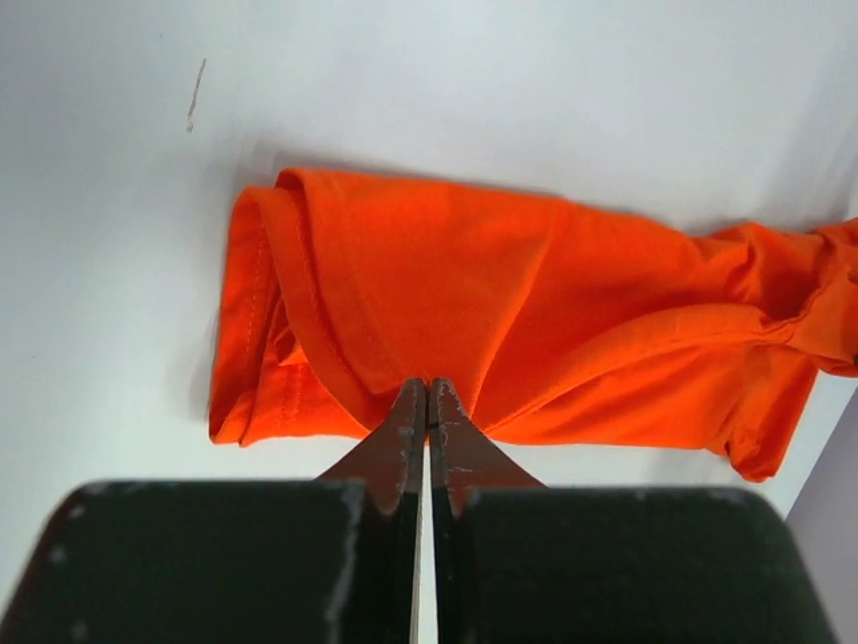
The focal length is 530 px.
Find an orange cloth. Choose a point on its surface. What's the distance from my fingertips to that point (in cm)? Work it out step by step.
Where the fingertips would meet: pixel (427, 388), depth ≈ 14.9 cm
Orange cloth: pixel (579, 322), depth ≈ 32.5 cm
Forward = object depth − fingertip depth = 32.5 − 14.9 = 17.6 cm
Right of the fingertips ≈ 9.3 cm
Down from the fingertips ≈ -2.0 cm
Straight-line distance = √(forward² + right² + down²) = √(17.6² + 9.3² + (-2.0)²) = 20.0 cm
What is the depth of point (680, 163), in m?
0.338
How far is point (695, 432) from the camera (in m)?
0.445
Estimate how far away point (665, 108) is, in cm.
31.2
